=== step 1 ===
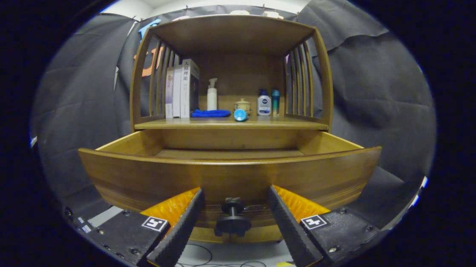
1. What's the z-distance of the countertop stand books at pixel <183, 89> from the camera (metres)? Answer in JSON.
{"value_m": 0.46}
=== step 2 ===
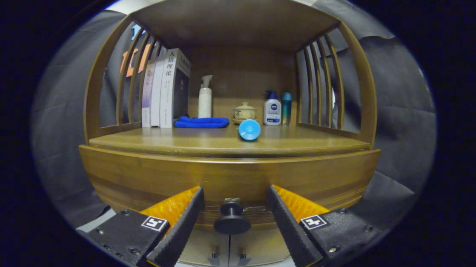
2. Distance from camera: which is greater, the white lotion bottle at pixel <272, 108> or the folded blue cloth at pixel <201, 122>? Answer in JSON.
{"value": "white lotion bottle"}
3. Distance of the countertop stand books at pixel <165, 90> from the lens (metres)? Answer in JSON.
{"value_m": 0.31}
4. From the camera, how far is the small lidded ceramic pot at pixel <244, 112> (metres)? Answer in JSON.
{"value_m": 0.42}
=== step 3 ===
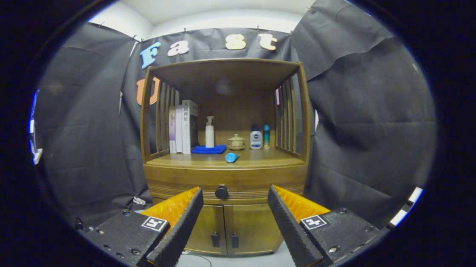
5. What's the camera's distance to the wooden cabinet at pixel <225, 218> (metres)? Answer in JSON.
{"value_m": 0.38}
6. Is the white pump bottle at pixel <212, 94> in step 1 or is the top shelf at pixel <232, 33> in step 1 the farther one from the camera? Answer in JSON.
{"value": "white pump bottle"}
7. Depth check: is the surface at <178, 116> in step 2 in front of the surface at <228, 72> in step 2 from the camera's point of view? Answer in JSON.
{"value": true}
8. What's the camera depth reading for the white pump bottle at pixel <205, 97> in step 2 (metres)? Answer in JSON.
{"value_m": 0.43}
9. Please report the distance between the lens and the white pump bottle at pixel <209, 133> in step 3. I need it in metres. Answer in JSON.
{"value_m": 0.69}
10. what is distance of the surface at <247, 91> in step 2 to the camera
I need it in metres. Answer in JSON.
{"value_m": 0.48}
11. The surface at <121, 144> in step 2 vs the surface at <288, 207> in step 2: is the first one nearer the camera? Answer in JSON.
{"value": false}
